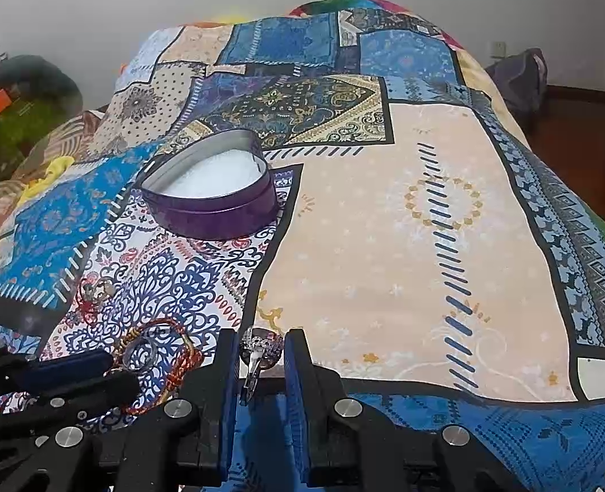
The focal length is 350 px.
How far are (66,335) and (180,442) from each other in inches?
7.90

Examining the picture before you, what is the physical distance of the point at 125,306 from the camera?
20.4cm

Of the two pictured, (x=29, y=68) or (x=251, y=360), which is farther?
(x=29, y=68)

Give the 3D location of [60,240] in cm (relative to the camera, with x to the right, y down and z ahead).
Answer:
(-22.6, -0.6, 27.5)

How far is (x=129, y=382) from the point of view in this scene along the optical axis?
0.151m

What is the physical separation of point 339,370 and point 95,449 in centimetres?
9.8

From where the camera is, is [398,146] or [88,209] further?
[88,209]

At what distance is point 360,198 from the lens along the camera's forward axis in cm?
24.0

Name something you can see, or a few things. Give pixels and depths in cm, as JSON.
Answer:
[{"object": "patchwork bedspread", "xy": [409, 248], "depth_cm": 20.0}]

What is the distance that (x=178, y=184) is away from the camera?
248mm

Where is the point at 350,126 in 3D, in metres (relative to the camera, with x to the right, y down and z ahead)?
(0.046, -0.109, 0.310)

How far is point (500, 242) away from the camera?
19.1 cm

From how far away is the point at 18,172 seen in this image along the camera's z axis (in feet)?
3.143

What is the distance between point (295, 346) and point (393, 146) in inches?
8.67

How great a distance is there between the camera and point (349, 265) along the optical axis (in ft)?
0.632

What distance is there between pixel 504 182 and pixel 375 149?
0.109 metres

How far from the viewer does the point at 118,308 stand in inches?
8.22

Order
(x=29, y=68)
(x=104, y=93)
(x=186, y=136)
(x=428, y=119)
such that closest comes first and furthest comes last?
1. (x=428, y=119)
2. (x=186, y=136)
3. (x=29, y=68)
4. (x=104, y=93)
